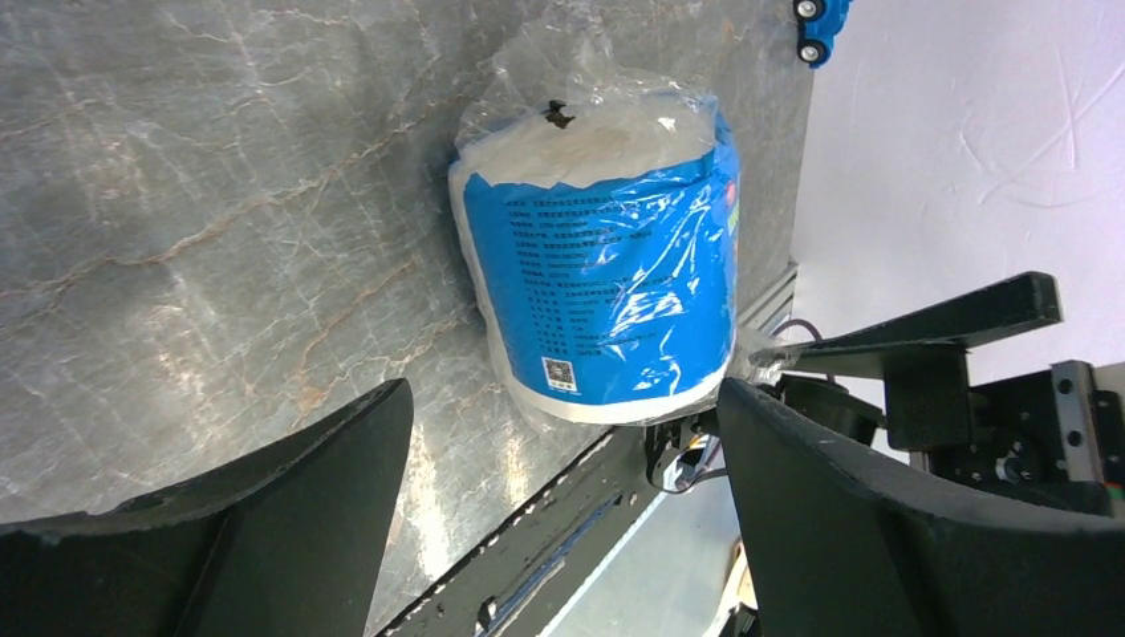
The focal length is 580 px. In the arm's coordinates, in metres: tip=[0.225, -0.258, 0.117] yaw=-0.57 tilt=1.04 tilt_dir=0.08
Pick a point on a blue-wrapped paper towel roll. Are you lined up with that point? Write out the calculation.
Blue-wrapped paper towel roll: pixel (596, 202)
Going straight down, the gripper lands at: (325, 314)
Offset right in the image ~ 0.047 m
Offset up in the image ~ 0.042 m
Image right, in the arm's axes = (cos(yaw), sin(yaw)) = (cos(-0.57), sin(-0.57)) = (0.842, -0.540)
Image up, in the arm's axes = (-sin(yaw), cos(yaw)) = (0.540, 0.842)
Move = offset right * image right + offset up * image up = 0.047 * (0.842, -0.540) + 0.042 * (0.540, 0.842) = (0.062, 0.010) m
Goal = tip + move = (0.225, -0.258) + (0.062, 0.010) = (0.287, -0.248) m
Distance to move = sqrt(0.062**2 + 0.010**2) = 0.063 m
Lined up (within 0.02 m)? 0.063 >= 0.02, so no
